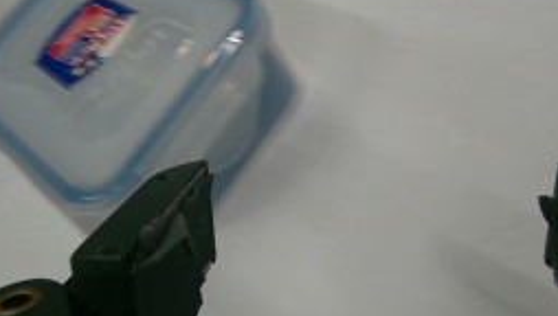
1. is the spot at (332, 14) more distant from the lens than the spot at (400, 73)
yes
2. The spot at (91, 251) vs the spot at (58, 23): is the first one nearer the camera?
yes
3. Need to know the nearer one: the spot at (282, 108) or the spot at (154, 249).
the spot at (154, 249)
